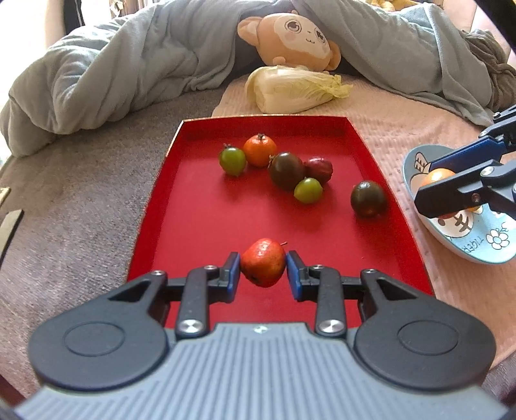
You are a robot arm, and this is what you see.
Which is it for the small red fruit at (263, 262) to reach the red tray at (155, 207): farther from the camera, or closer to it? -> Farther
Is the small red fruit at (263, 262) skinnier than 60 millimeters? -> Yep
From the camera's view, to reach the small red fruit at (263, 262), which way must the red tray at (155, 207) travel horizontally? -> Right
